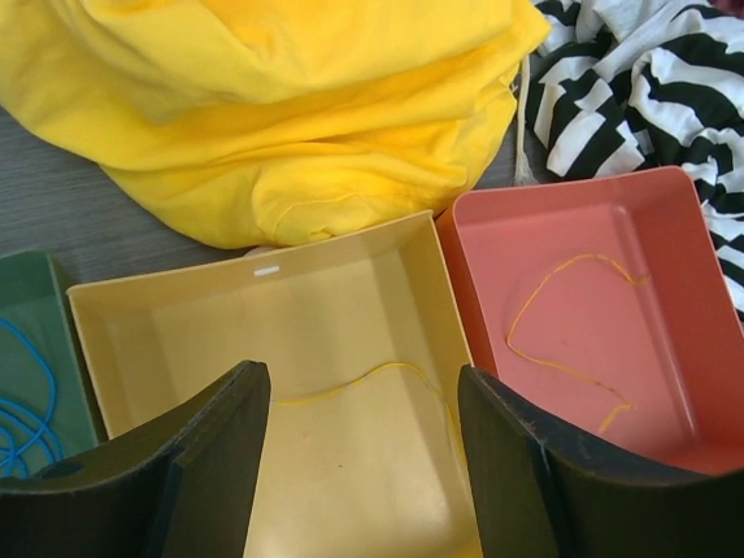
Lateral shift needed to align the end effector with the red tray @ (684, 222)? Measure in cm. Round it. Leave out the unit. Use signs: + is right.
+22
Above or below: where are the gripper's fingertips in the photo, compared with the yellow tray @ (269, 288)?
below
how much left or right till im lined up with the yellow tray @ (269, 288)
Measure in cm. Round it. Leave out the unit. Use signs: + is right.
-6
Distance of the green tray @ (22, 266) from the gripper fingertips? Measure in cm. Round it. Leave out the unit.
18
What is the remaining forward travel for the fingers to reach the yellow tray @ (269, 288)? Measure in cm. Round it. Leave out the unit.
13
